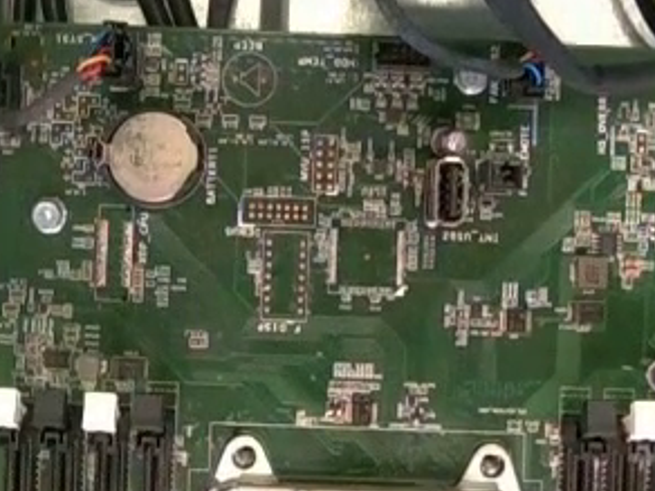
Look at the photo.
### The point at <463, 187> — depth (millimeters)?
193 mm from the camera.

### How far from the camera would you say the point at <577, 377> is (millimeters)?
Estimated at 205 mm.

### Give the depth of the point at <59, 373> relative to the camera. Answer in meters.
Estimated at 0.202 m.

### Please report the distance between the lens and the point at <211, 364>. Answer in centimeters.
Estimated at 20.3 cm.

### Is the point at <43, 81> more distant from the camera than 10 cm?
yes

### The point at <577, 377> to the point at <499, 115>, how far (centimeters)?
It comes to 6.3 cm.

